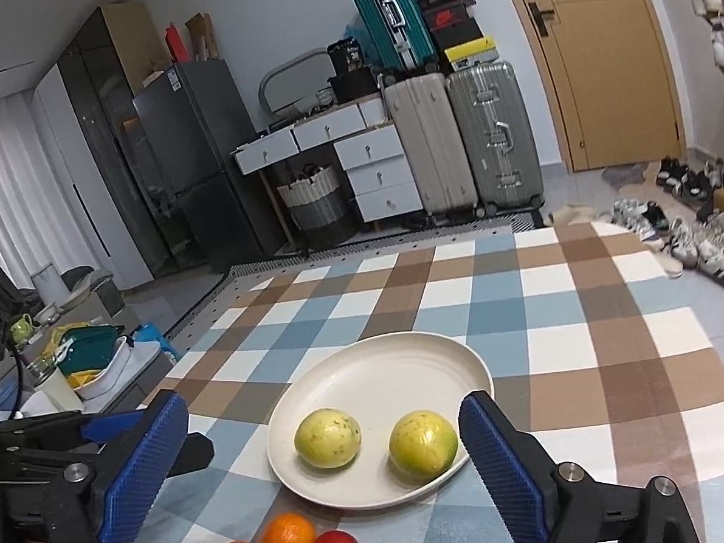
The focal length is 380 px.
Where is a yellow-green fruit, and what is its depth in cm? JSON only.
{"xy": [328, 436], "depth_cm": 26.3}
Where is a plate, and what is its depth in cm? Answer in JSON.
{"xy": [389, 376], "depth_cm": 35.6}
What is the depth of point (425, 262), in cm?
55.6
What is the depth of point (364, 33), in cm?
158.3
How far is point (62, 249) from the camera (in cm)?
298.9
